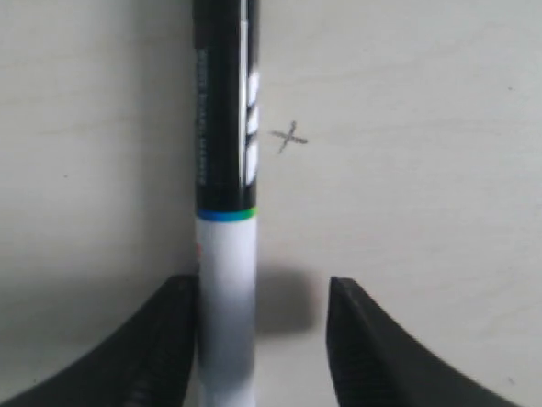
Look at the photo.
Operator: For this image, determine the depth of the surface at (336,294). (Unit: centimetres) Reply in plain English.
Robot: In camera coordinates, the surface at (336,294) has a depth of 10.9 cm.
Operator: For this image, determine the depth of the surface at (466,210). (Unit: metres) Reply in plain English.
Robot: In camera coordinates, the surface at (466,210) has a depth of 0.130 m.
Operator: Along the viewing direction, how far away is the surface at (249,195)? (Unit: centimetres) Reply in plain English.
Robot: Seen from the camera, the surface at (249,195) lies at a depth of 10.5 cm.
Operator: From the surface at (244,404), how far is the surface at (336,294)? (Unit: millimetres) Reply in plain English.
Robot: A string stretched from the surface at (244,404) to the surface at (336,294) would measure 39 mm.
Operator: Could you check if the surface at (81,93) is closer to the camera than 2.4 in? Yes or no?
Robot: No.
